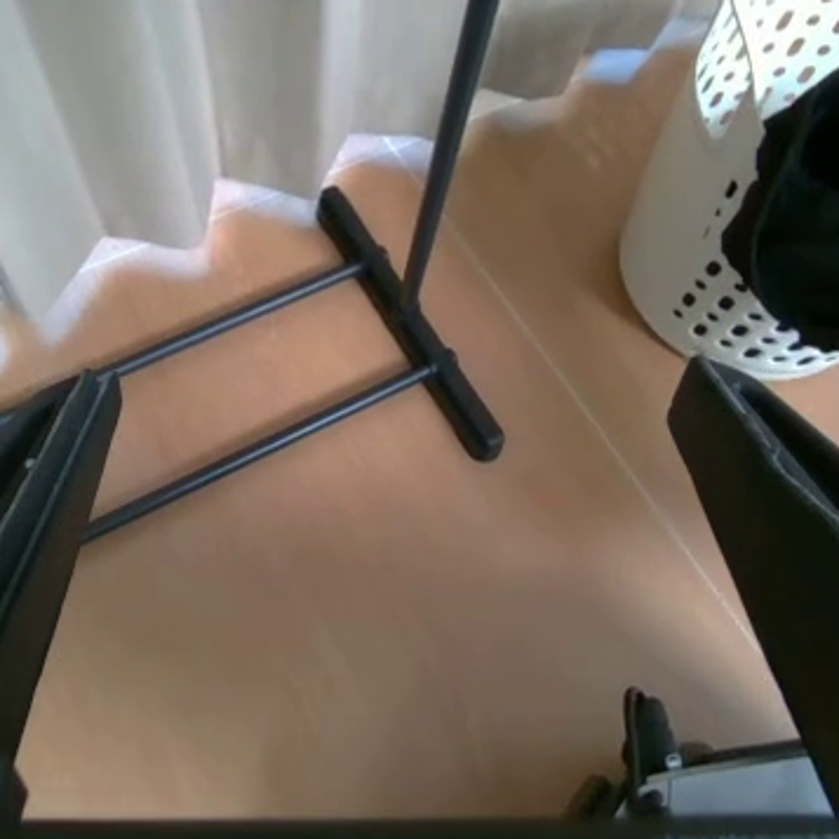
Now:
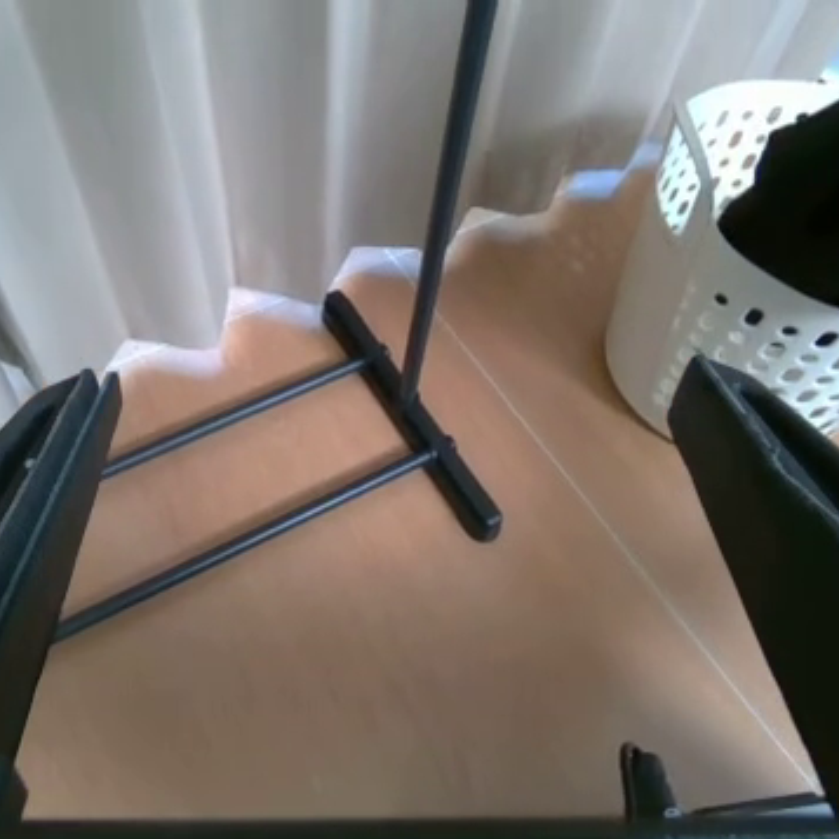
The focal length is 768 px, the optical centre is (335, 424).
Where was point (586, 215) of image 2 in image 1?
[604, 101]
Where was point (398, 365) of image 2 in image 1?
[398, 273]
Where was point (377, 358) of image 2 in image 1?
[375, 262]
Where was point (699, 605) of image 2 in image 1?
[701, 530]
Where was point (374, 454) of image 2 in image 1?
[371, 368]
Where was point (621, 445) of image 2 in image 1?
[631, 361]
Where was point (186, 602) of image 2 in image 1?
[174, 523]
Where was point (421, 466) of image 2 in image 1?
[420, 381]
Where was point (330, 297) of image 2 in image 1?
[325, 193]
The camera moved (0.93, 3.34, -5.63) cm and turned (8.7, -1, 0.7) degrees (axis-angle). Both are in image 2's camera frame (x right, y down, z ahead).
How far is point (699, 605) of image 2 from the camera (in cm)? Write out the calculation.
Match in image 1: (701, 530)
Lens distortion: small
Corrected for the turn = (701, 530) rotated by (-8.7, 1, -0.7) degrees = (732, 649)
Shift in y = 649 - 605 = 44 px
Pixels from centre = 649 - 424 = 225 px
Depth = (focal length × move down - pixels from centre × move ahead) / shift = (768 × 3.34 - 225 × (-5.63)) / 44 = (2565.12 - (-1266.75)) / 44 = 3831.87 / 44 = 87.1 cm
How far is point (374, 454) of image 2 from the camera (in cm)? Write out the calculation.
Match in image 1: (371, 368)
Lens distortion: small
Corrected for the turn = (371, 368) rotated by (-8.7, 1, -0.7) degrees = (385, 484)
Shift in y = 484 - 454 = 30 px
Pixels from centre = 484 - 424 = 60 px
Depth = (focal length × move down - pixels from centre × move ahead) / shift = (768 × 3.34 - 60 × (-5.63)) / 30 = (2565.12 - (-337.8)) / 30 = 2902.92 / 30 = 96.8 cm
